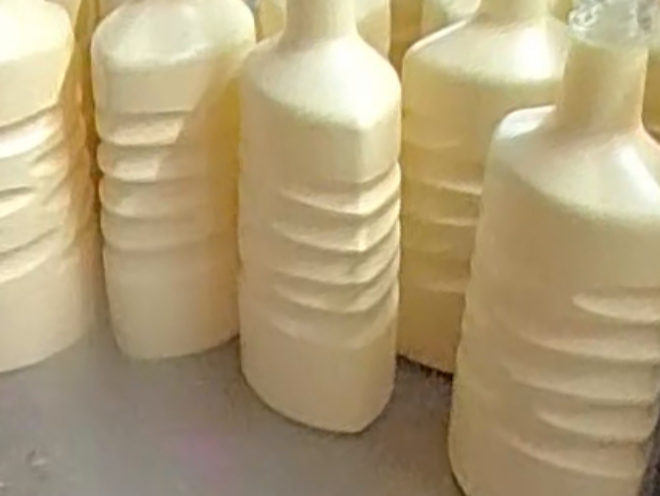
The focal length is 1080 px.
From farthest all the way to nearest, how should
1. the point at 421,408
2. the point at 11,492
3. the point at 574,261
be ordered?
the point at 421,408 > the point at 11,492 > the point at 574,261

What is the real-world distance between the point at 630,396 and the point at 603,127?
110mm

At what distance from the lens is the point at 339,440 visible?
0.548 m

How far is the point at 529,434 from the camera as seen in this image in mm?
458

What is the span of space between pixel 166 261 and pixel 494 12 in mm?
210

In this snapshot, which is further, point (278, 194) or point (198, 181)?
point (198, 181)

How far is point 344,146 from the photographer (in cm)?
45.0

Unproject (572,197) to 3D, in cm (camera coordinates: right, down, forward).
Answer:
(9.0, -1.9, 39.6)

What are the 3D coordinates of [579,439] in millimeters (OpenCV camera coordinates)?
(103, 79, 443)

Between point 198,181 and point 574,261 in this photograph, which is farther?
point 198,181

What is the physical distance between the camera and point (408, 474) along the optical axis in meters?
0.517

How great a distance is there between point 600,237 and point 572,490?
123mm

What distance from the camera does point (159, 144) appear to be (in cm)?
52.2

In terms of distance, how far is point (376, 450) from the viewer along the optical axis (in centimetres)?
53.8

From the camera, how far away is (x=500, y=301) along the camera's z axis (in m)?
0.447

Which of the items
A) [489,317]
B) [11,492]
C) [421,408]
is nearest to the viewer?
[489,317]

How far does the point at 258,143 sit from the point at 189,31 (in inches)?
2.60

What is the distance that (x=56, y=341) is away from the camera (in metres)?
0.585

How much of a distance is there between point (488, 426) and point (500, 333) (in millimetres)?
50

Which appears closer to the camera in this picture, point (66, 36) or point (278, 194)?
point (278, 194)

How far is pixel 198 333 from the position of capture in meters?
0.597

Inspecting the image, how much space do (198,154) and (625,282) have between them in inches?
8.86

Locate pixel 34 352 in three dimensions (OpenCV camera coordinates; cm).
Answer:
(-15.5, 5.5, 57.7)
